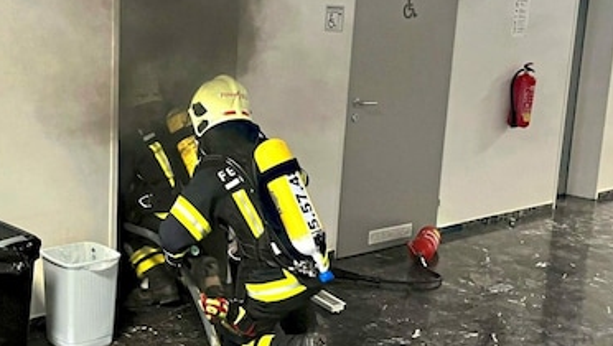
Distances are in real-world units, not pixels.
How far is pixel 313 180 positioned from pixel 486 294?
3.72 ft

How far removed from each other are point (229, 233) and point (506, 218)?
134 inches

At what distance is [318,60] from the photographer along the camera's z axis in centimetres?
420

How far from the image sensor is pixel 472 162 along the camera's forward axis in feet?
17.9

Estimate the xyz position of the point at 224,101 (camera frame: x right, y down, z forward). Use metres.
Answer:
(-0.33, -0.29, 2.94)

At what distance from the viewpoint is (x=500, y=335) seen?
3.61 m

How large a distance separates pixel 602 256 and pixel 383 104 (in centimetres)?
180

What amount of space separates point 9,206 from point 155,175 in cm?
70

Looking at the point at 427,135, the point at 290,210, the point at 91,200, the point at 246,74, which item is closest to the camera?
the point at 290,210

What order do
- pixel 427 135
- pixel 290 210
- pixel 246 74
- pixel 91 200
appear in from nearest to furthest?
pixel 290 210 → pixel 91 200 → pixel 246 74 → pixel 427 135

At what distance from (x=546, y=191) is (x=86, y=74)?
14.0 feet

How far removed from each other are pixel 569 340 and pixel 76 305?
2266 millimetres

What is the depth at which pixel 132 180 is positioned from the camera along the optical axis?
3.58 metres

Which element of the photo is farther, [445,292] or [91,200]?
[445,292]

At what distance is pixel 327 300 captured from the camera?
12.5 feet

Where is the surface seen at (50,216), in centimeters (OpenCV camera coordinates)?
(-111, 19, 315)

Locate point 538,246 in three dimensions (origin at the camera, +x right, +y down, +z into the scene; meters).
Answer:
(1.57, 0.50, 5.22)

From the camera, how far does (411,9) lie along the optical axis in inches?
184

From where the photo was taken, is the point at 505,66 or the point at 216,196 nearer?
the point at 216,196

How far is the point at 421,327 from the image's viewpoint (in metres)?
3.64

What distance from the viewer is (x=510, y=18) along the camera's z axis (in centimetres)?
544

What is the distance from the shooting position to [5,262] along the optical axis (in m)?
2.64

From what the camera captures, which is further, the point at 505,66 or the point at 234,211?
the point at 505,66
